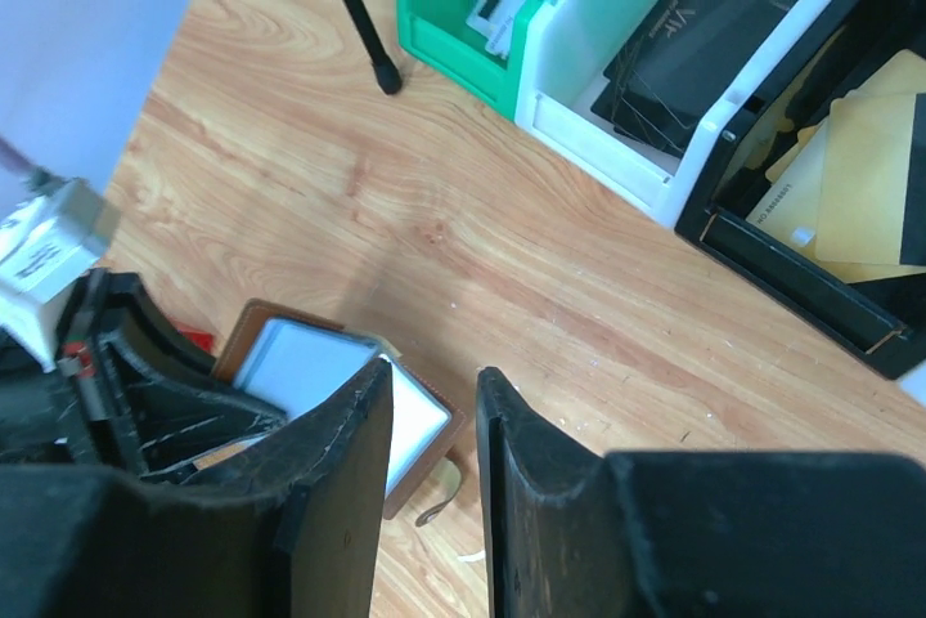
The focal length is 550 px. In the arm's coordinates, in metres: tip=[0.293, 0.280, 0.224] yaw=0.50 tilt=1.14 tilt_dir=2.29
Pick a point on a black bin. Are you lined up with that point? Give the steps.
Black bin: at (890, 318)
Where the gripper would land if lowered vertically: (602, 400)
Error right in the image ≈ 0.135 m
Error up in the image ≈ 0.029 m
Image right, in the arm's axes = (cos(yaw), sin(yaw)) = (cos(0.50), sin(0.50)) = (0.878, 0.479)
Image up, in the arm's axes = (-sin(yaw), cos(yaw)) = (-0.479, 0.878)
Move = error right * image right + error up * image up = 0.135 * (0.878, 0.479) + 0.029 * (-0.479, 0.878) = (0.105, 0.090) m
Goal = tip + move = (0.293, 0.280) + (0.105, 0.090) = (0.398, 0.370) m
Length of the move = sqrt(0.105^2 + 0.090^2) = 0.138 m
Lined up (within 0.02 m)? 0.138 >= 0.02, so no
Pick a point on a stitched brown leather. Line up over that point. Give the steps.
Stitched brown leather: at (261, 309)
Where the gripper would land if lowered vertically: (602, 400)
Error right in the image ≈ -0.152 m
Error up in the image ≈ 0.048 m
Image right, in the arm's axes = (cos(yaw), sin(yaw)) = (cos(0.50), sin(0.50)) = (0.878, 0.479)
Image up, in the arm's axes = (-sin(yaw), cos(yaw)) = (-0.479, 0.878)
Move = error right * image right + error up * image up = -0.152 * (0.878, 0.479) + 0.048 * (-0.479, 0.878) = (-0.156, -0.031) m
Goal = tip + move = (0.293, 0.280) + (-0.156, -0.031) = (0.137, 0.249) m
Length of the move = sqrt((-0.156)^2 + (-0.031)^2) = 0.159 m
Lined up before the move (within 0.02 m)? 0.159 >= 0.02, so no
